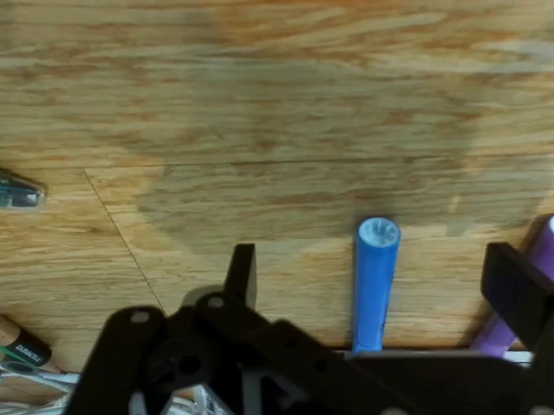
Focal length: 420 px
In the actual world, the battery @ column 22, row 343 is how far from the blue marker @ column 374, row 283, in cm? No need to be exact.
24

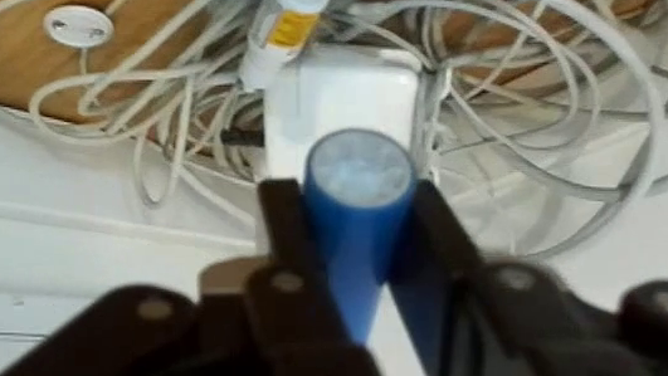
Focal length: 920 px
In the actual world, the spot at pixel column 162, row 229 is how far from the blue marker @ column 359, row 242, in cm? No need to be exact.
41

